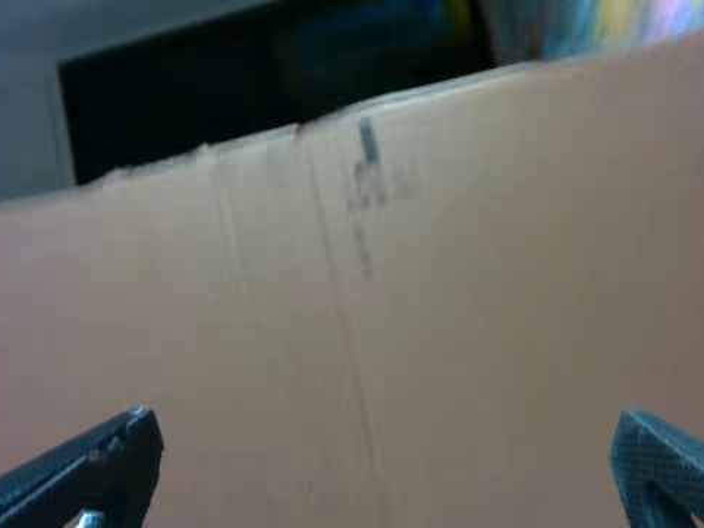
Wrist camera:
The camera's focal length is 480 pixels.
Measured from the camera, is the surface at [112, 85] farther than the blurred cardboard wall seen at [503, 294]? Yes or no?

yes

